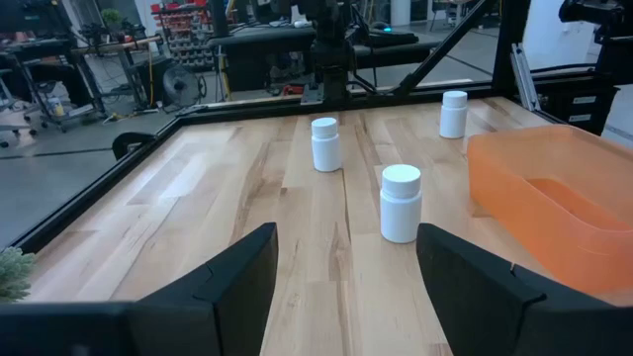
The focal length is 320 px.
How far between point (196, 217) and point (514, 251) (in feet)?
1.147

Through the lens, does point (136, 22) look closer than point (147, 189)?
No

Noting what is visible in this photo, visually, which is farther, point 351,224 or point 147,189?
point 147,189

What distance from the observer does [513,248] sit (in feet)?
0.968

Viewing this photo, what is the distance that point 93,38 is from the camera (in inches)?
110.76

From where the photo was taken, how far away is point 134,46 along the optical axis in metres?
2.889

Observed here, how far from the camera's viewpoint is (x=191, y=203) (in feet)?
1.401

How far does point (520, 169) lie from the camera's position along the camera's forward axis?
0.384 meters

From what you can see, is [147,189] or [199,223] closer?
[199,223]

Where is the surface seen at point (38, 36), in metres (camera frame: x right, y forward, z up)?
(-2.460, 2.775, 1.272)

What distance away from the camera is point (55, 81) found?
2.974m

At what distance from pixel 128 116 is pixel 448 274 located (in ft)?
11.564

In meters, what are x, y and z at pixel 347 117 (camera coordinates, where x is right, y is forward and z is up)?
(0.055, 0.619, 0.124)

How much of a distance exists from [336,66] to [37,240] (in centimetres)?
56.2

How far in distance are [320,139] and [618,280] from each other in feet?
1.066

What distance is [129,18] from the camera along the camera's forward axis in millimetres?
3141

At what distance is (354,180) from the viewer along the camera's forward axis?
420 mm

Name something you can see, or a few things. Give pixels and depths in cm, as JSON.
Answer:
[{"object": "basket", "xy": [554, 214], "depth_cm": 25.0}]
